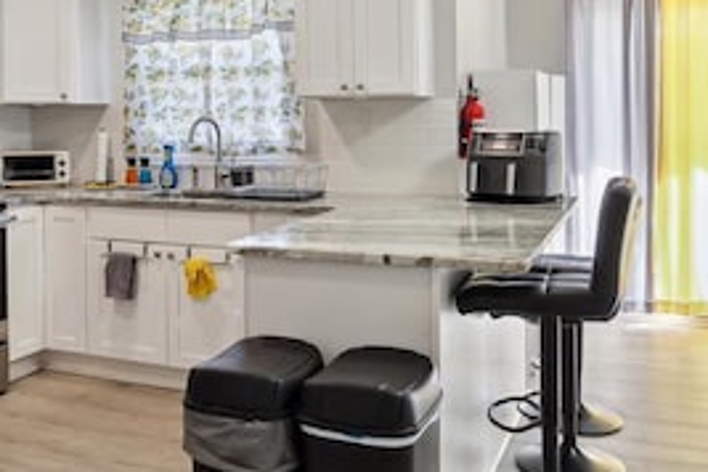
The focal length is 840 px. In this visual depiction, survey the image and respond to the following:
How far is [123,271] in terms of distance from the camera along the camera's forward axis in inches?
161

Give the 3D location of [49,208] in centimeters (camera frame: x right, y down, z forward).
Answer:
(-157, -15, 424)

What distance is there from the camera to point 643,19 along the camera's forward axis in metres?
5.02

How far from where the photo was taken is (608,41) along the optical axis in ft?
16.9

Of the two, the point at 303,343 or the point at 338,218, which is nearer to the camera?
the point at 303,343

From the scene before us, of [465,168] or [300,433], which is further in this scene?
[465,168]

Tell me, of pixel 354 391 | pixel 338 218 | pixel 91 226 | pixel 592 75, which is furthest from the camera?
pixel 592 75

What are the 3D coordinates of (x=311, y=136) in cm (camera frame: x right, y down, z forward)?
(-23, -54, 451)

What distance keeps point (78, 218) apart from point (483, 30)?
2.46 m

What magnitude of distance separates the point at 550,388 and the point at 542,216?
0.97 meters

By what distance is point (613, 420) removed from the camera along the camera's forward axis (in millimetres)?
3711

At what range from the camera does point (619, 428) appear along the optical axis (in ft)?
12.0

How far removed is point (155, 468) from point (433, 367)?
142cm

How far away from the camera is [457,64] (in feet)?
13.6

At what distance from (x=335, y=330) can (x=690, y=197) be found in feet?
10.9

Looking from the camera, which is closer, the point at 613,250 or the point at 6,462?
the point at 613,250

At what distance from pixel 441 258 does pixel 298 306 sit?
487 millimetres

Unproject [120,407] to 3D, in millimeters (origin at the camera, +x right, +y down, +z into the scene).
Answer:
(-1072, 765, 3917)

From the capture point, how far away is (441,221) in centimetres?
315

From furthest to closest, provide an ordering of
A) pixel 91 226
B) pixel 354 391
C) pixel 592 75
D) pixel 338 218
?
pixel 592 75 > pixel 91 226 > pixel 338 218 > pixel 354 391

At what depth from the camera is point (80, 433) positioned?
141 inches

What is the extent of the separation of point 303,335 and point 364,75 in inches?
71.7

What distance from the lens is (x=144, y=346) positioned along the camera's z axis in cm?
414
